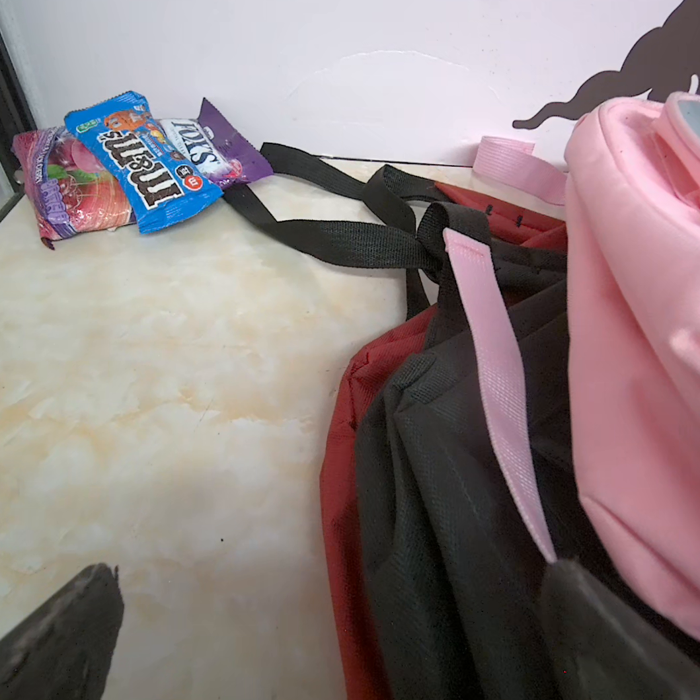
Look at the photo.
Looking at the gripper, is the pink strap at x=502, y=381 off to its left or its right? Reply in plain English. Relative to the end effector, the pink strap at x=502, y=381 falls on the right.
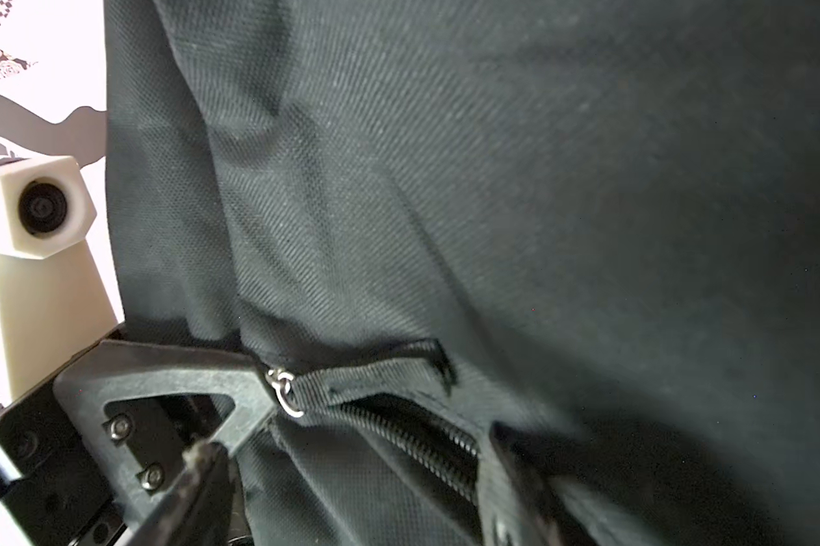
Looking at the gripper, is the silver zipper slider off to its left or its right? Reply in plain English. Relative to the end effector, the silver zipper slider falls on the left.
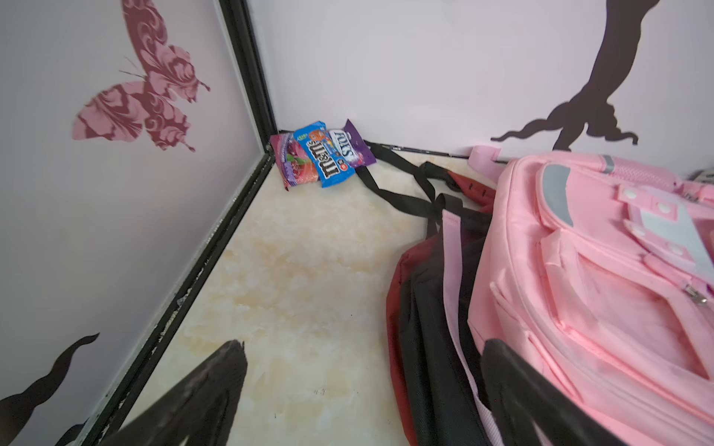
Looking at the gripper, is the pink fabric at x=603, y=324 off to its left or its right? Reply in plain English. Relative to the end effector, the pink fabric at x=603, y=324 falls on the right.
